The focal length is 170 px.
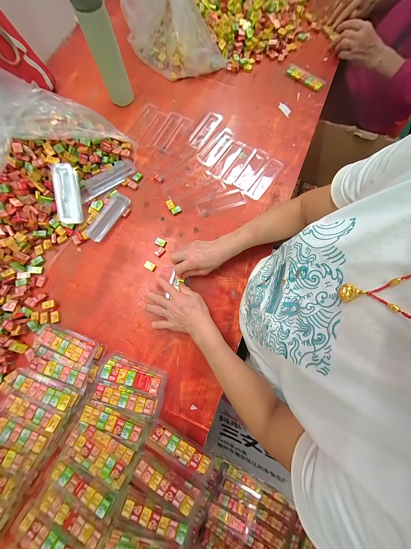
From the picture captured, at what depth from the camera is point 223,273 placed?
0.43 metres

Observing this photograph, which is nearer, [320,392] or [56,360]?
[320,392]

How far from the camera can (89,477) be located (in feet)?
1.05

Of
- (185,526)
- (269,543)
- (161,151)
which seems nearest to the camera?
(185,526)

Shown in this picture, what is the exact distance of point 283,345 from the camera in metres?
0.21

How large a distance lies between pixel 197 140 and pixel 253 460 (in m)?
0.87

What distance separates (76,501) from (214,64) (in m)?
1.11

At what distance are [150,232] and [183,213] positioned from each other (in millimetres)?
100

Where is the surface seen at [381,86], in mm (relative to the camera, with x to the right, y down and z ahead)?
(593, -631, 586)

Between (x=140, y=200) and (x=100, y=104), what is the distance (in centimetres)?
36.5

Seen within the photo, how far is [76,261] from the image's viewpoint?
1.446 ft

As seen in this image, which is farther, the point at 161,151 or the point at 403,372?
the point at 161,151

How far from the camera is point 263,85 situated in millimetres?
546

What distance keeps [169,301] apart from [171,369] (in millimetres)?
149

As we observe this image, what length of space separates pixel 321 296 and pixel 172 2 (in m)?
0.78

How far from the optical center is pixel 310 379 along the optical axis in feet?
0.58

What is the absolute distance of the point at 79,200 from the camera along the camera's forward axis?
45.0cm

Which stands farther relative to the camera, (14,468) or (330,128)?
(330,128)

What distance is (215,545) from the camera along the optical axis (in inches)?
21.58

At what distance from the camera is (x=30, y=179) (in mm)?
429

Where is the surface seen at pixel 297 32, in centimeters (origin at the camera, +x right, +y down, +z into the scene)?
(30.9, -81.3, 58.5)

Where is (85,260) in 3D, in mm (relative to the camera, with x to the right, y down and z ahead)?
(-304, -34, 442)

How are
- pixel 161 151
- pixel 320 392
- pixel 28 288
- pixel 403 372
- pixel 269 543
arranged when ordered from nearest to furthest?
pixel 403 372 < pixel 320 392 < pixel 28 288 < pixel 161 151 < pixel 269 543
